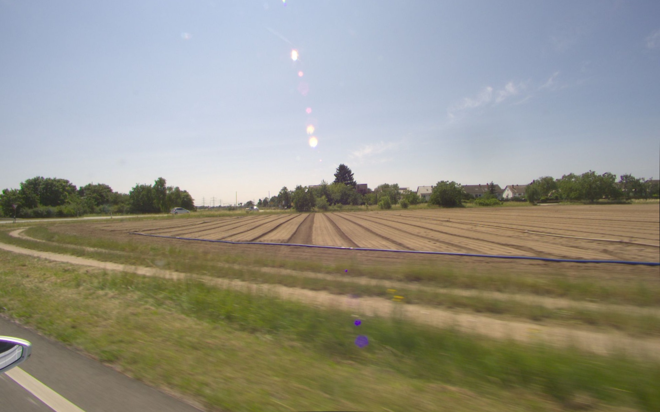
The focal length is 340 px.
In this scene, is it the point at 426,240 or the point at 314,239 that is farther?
the point at 314,239

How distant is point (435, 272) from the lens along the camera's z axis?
24.7 feet

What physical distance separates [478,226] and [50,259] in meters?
24.6

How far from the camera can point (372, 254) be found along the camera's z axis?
11989mm

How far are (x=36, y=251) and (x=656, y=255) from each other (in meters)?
22.9

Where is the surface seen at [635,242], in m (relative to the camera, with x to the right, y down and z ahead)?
(12.57, 1.21, 13.90)

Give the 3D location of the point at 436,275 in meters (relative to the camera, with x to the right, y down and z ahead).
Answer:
(2.35, 1.36, 7.51)

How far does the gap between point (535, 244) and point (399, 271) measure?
888cm

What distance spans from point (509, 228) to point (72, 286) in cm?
2315

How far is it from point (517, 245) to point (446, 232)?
7301 mm

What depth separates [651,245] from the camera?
40.0ft

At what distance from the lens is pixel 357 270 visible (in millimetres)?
8491

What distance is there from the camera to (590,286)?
242 inches

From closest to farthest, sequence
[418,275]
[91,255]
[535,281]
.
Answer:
[535,281], [418,275], [91,255]

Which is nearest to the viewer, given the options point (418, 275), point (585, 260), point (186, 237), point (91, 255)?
point (418, 275)

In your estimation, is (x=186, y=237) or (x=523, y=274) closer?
(x=523, y=274)

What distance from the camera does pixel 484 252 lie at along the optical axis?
38.6 ft

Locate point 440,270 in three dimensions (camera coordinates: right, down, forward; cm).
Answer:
(243, 124, 747)

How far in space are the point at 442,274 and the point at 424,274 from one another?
41 cm

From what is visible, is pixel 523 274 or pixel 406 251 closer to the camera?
pixel 523 274

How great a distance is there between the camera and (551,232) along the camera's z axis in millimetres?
18653

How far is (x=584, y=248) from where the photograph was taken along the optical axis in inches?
490

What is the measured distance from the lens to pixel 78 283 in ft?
24.0
